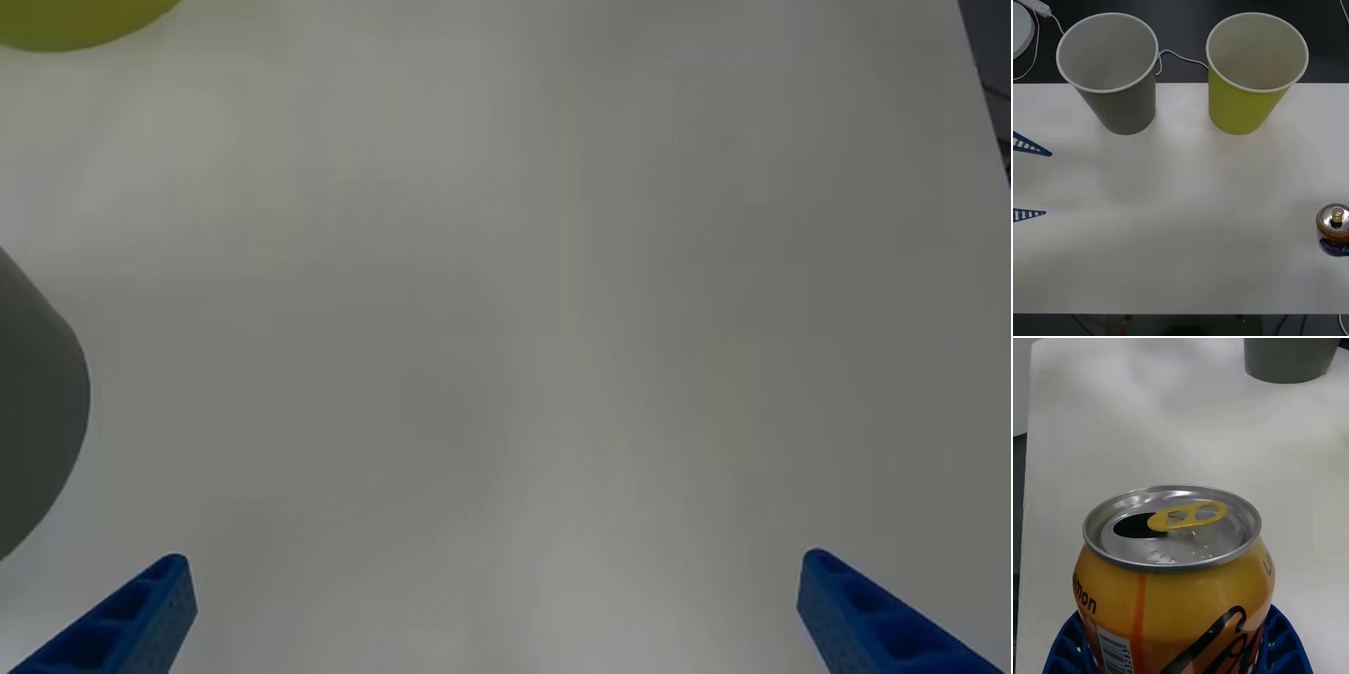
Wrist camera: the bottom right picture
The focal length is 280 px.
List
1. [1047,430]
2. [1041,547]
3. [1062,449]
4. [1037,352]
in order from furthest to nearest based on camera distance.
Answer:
[1037,352] → [1047,430] → [1062,449] → [1041,547]

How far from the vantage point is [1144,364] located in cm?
64.0

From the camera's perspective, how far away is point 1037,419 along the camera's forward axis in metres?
0.541

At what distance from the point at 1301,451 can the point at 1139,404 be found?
30.7 cm

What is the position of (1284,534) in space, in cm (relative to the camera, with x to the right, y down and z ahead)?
(11.5, 3.2, 30.8)

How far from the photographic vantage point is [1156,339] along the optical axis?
734 millimetres

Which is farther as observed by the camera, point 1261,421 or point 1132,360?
point 1132,360

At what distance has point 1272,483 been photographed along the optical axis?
1.177 feet

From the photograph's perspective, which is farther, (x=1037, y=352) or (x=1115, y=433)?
(x=1037, y=352)

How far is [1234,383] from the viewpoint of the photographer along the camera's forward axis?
534 mm

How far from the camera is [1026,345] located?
3.949 feet

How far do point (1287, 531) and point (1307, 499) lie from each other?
5.7 cm

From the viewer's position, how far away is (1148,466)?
40.7cm

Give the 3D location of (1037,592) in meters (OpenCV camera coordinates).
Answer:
(-0.156, 0.095, 0.294)

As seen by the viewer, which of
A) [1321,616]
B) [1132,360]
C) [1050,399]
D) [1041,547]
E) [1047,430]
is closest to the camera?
[1321,616]

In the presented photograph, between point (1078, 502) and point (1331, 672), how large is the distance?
336 millimetres

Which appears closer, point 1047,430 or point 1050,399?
point 1047,430

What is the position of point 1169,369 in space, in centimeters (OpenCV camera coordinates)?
(-2.6, -30.2, 60.9)

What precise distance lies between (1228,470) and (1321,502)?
0.410 ft

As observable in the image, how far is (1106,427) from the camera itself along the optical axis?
48.8cm

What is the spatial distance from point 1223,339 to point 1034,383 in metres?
0.469

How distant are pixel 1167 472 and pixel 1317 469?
20.1cm

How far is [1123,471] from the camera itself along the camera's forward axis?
40.7cm
